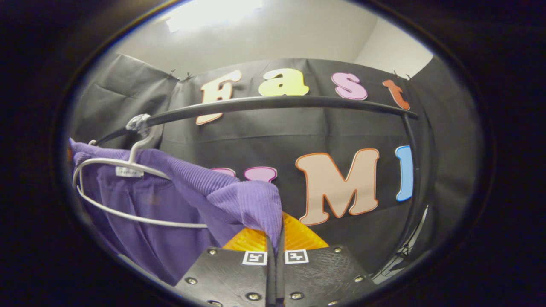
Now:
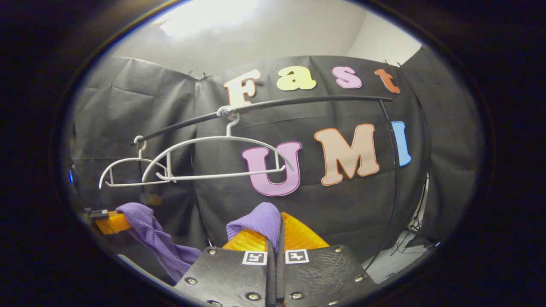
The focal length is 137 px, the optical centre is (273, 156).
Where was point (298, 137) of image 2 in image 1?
[275, 161]
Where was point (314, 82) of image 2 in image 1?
[306, 89]
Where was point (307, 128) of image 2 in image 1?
[288, 149]
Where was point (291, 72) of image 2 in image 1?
[280, 75]
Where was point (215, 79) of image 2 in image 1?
[195, 80]
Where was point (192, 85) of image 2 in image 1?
[171, 86]
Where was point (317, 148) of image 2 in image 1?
[298, 178]
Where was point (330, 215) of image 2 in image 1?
hidden
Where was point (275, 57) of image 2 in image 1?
[267, 59]
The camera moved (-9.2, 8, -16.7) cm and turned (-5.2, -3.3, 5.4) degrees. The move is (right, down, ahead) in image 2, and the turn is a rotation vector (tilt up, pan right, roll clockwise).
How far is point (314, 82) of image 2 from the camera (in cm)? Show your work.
Match in image 1: (306, 89)
Lens distortion: too large to triangulate
Estimated depth ≈ 69.4 cm
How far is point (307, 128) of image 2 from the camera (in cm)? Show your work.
Match in image 1: (288, 149)
Lens distortion: too large to triangulate
Estimated depth ≈ 65.7 cm
